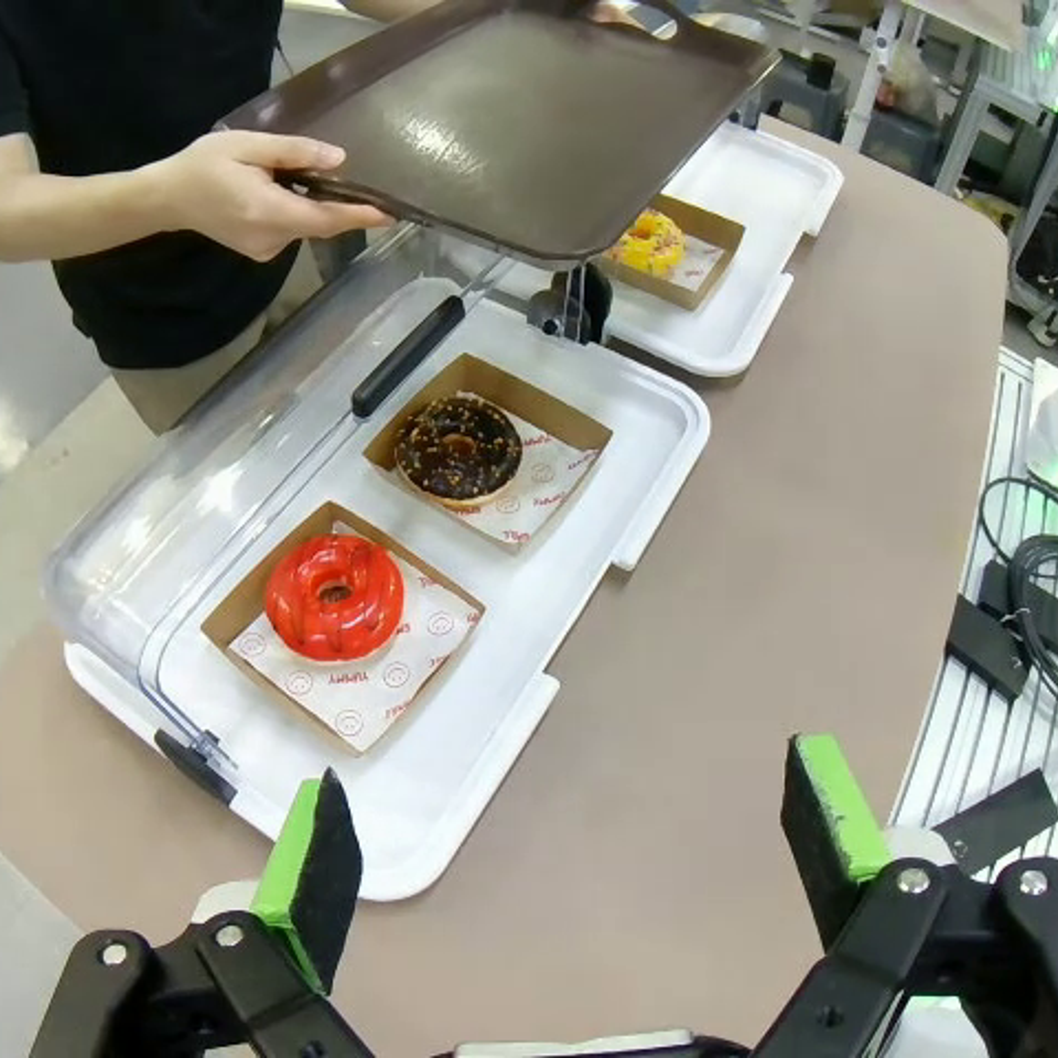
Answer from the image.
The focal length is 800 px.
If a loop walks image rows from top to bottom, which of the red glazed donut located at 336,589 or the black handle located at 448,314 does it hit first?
the black handle
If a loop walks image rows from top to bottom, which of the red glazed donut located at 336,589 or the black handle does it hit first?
the black handle
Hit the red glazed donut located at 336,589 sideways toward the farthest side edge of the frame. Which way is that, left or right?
right
